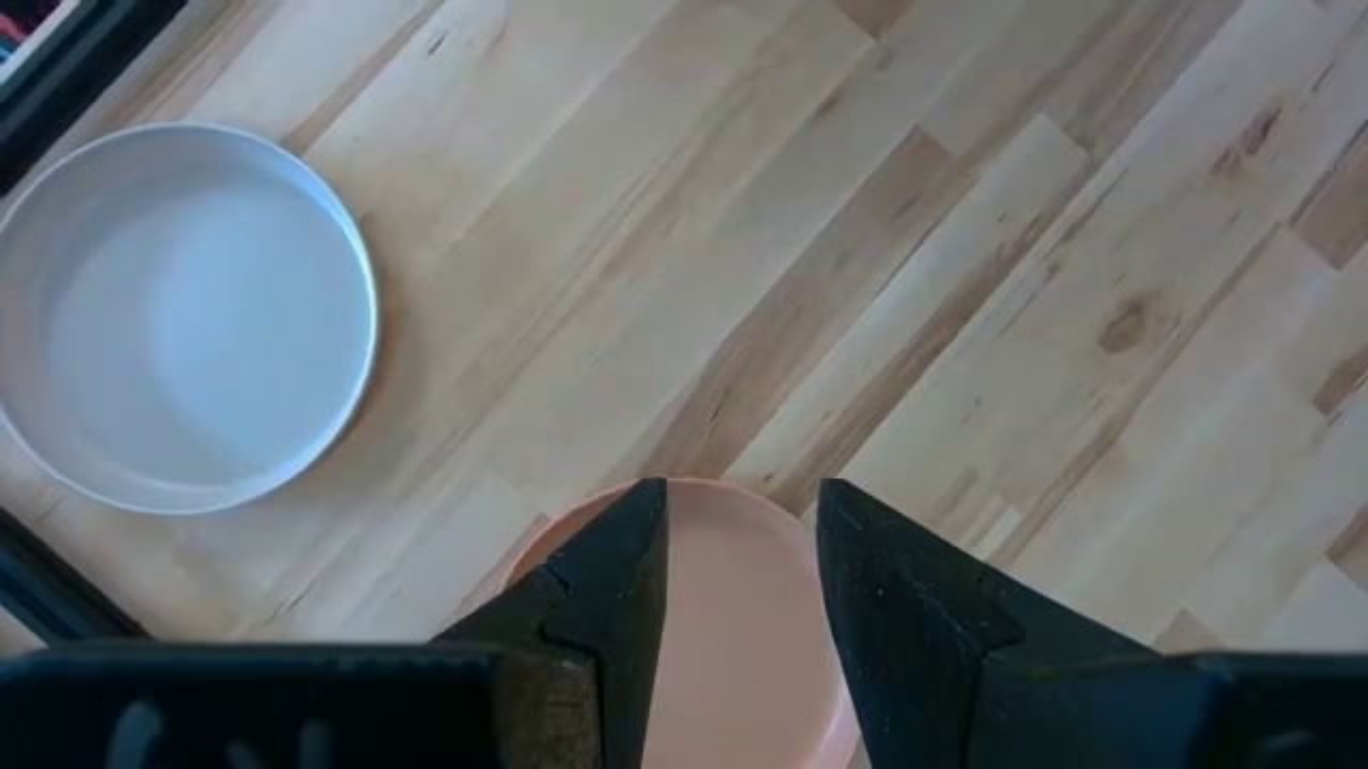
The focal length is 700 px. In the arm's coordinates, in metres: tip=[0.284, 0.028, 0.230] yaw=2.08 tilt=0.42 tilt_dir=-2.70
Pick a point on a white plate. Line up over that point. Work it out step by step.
White plate: pixel (182, 312)
Where the gripper would land: (695, 463)
Error right in the picture ~ -0.256 m
Error up in the picture ~ 0.075 m
Picture right, in the arm's axes = (cos(yaw), sin(yaw)) = (cos(2.08), sin(2.08)) = (-0.487, 0.873)
Picture up, in the arm's axes = (-sin(yaw), cos(yaw)) = (-0.873, -0.487)
Move = error right * picture right + error up * picture up = -0.256 * (-0.487, 0.873) + 0.075 * (-0.873, -0.487) = (0.059, -0.260) m
Target = tip + move = (0.284, 0.028) + (0.059, -0.260) = (0.343, -0.232) m
Distance to move = sqrt(0.059**2 + (-0.260)**2) = 0.267 m
Lined up to begin with (within 0.02 m)? 0.267 >= 0.02, so no
